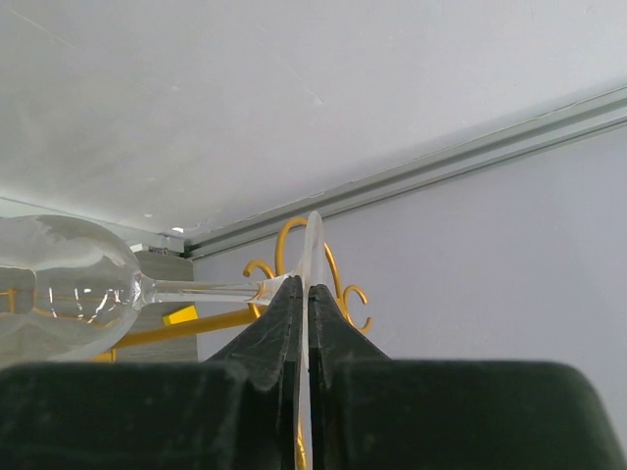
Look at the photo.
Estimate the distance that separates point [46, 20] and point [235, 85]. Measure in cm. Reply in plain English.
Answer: The distance separating point [46, 20] and point [235, 85] is roughly 12.8cm.
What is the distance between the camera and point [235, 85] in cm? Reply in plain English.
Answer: In this image, the depth of point [235, 85] is roughly 33.2cm.
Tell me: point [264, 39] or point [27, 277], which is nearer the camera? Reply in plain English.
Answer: Between point [264, 39] and point [27, 277], the one closer to the camera is point [27, 277].
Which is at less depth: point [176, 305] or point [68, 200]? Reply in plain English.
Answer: Measured from the camera, the closer of point [176, 305] and point [68, 200] is point [68, 200].
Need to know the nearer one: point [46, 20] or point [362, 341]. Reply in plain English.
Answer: In the comparison between point [46, 20] and point [362, 341], the closer to the camera is point [362, 341].
